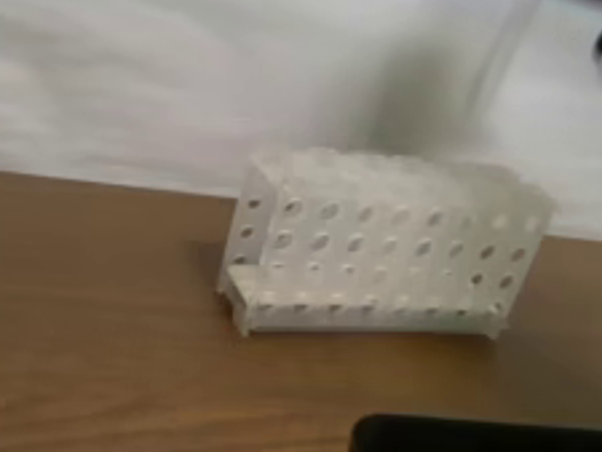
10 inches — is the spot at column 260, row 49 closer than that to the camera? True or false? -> false
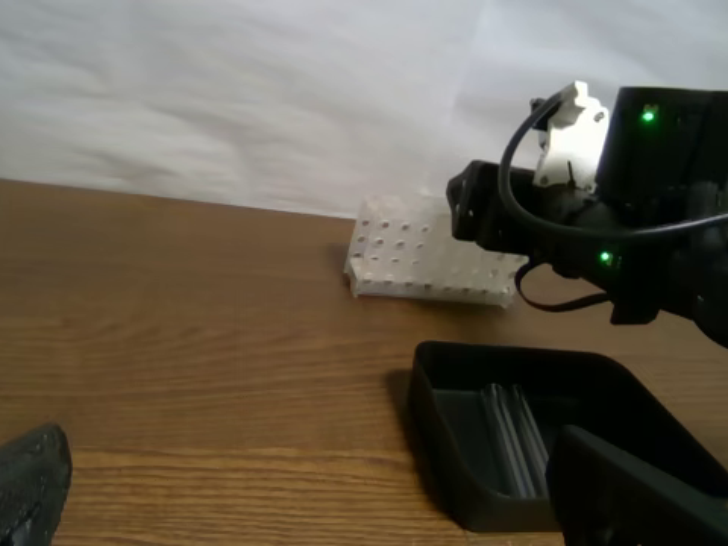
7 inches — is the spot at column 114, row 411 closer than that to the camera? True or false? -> false
